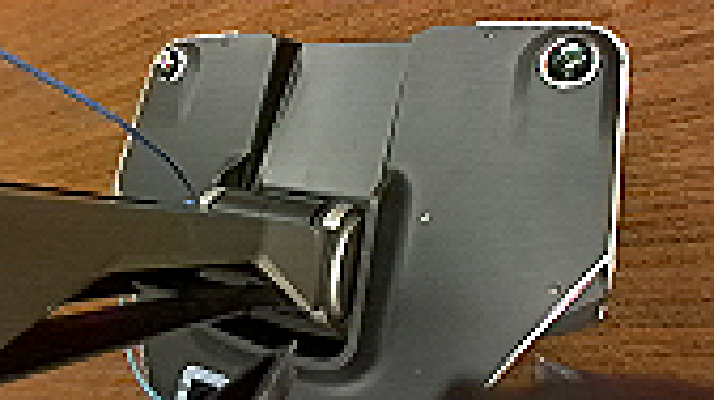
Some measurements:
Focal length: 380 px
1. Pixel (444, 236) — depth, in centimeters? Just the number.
40.9
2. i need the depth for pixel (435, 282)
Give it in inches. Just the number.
15.8
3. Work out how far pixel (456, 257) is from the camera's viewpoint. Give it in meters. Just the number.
0.401
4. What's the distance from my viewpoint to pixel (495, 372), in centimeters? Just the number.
36.6
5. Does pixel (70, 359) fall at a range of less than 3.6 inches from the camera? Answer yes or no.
No.
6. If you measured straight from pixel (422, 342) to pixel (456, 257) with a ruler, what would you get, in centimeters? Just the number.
9.3
